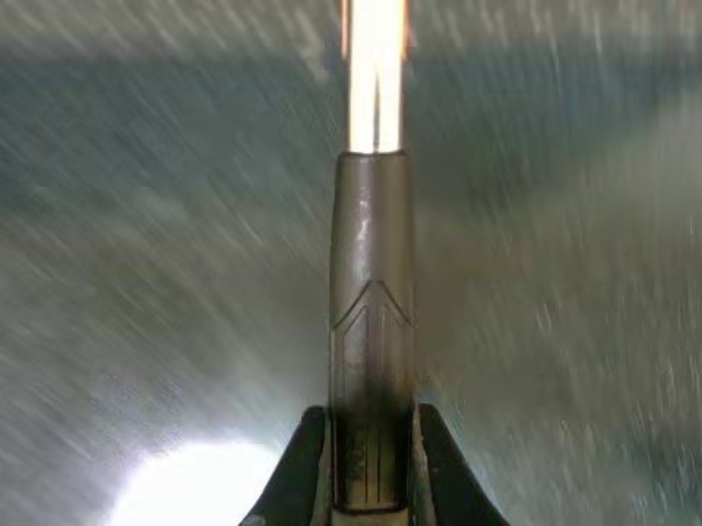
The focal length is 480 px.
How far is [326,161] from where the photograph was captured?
231 mm

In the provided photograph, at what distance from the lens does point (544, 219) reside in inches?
8.73

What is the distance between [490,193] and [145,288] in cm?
16.9

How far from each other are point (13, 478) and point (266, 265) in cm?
14.6

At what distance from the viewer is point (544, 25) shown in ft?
0.751

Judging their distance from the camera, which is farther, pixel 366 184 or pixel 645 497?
pixel 645 497

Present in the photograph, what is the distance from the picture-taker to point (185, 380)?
0.220 metres

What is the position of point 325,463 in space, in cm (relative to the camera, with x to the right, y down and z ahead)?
(-0.4, 3.2, 7.5)

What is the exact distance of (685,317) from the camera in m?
0.215

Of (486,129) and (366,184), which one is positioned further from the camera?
(486,129)

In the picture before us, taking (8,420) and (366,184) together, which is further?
(8,420)

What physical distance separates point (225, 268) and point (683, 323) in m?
0.215

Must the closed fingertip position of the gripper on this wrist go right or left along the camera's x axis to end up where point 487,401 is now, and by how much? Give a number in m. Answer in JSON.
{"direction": "right", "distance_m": 0.058}

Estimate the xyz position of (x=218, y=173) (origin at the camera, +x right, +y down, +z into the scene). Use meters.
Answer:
(-0.064, -0.044, 0.235)

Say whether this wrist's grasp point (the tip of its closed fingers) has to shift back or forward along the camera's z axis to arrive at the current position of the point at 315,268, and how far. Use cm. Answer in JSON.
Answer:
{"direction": "forward", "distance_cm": 12.6}

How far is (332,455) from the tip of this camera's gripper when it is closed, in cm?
1.4

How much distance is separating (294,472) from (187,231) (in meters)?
0.180

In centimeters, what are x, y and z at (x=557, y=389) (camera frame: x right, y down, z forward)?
(9.4, 5.8, 21.4)

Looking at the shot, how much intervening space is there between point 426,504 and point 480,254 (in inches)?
6.66

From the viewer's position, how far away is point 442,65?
232 mm

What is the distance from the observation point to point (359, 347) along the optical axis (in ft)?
0.273

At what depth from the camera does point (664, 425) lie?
21.0cm

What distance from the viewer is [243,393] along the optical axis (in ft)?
0.715

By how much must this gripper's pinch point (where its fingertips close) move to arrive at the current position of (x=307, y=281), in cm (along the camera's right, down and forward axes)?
(-2.4, -2.3, 12.5)

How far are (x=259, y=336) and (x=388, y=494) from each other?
148 mm
